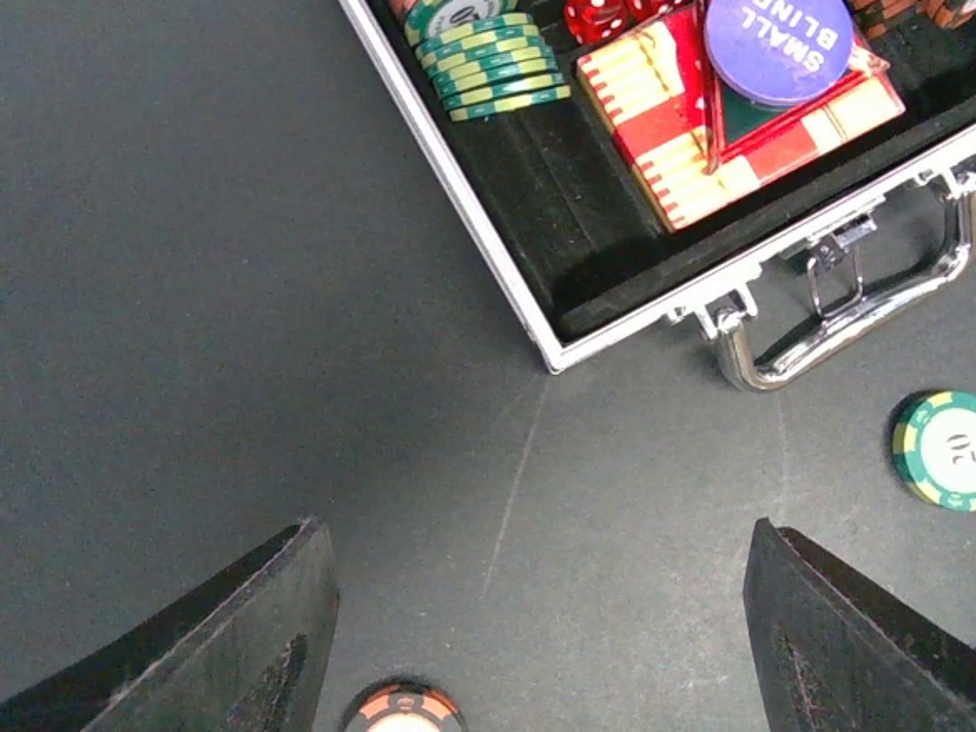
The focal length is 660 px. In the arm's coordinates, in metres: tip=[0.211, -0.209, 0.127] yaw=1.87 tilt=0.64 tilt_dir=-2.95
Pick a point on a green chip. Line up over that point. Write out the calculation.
Green chip: pixel (953, 450)
Spot straight below the gripper: (514, 506)
Gap right in the image ~ 0.147 m
Gap up in the image ~ 0.018 m
Image right, in the arm's axes = (cos(yaw), sin(yaw)) = (cos(1.87), sin(1.87)) = (-0.295, 0.956)
Image up, in the arm's axes = (-sin(yaw), cos(yaw)) = (-0.956, -0.295)
Move = gap right * image right + gap up * image up = 0.147 * (-0.295, 0.956) + 0.018 * (-0.956, -0.295) = (-0.061, 0.135) m
Goal = tip + move = (0.211, -0.209) + (-0.061, 0.135) = (0.150, -0.074) m
Distance to move = sqrt((-0.061)**2 + 0.135**2) = 0.148 m
Lined up before moving (within 0.02 m)? 0.148 >= 0.02, so no
